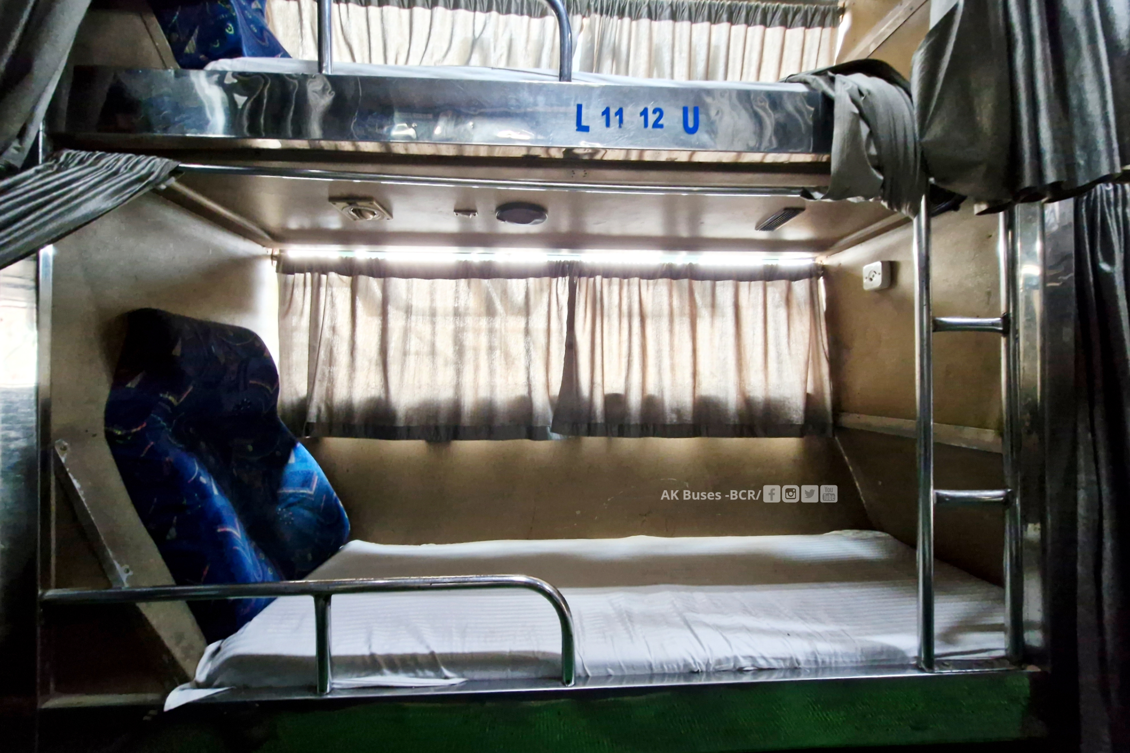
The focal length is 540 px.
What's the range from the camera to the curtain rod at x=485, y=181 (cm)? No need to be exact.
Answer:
110
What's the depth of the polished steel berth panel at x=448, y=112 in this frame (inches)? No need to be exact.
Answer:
38
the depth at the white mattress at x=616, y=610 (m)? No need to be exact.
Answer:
1.22
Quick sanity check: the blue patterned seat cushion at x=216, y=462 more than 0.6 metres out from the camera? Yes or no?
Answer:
yes
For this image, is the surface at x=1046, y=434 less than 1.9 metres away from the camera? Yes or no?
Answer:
yes
